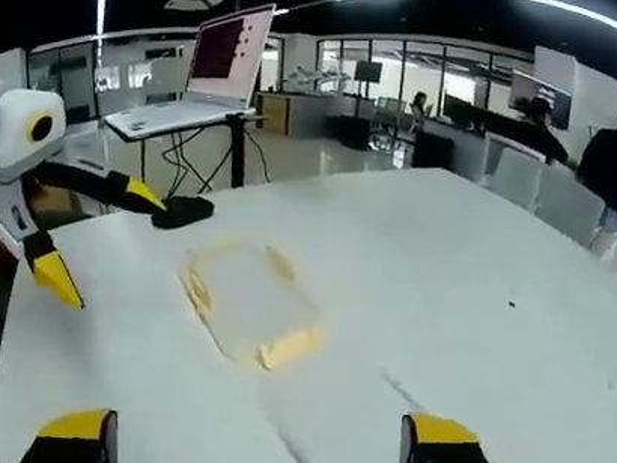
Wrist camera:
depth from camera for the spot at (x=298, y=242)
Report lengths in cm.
44.9 cm
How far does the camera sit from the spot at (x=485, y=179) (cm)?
106.5 cm
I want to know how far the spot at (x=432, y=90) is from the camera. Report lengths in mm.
4801 mm
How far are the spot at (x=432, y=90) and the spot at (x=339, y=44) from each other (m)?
1.919 m
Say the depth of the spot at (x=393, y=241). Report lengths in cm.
49.0 cm
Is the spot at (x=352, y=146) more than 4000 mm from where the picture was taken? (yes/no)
Yes
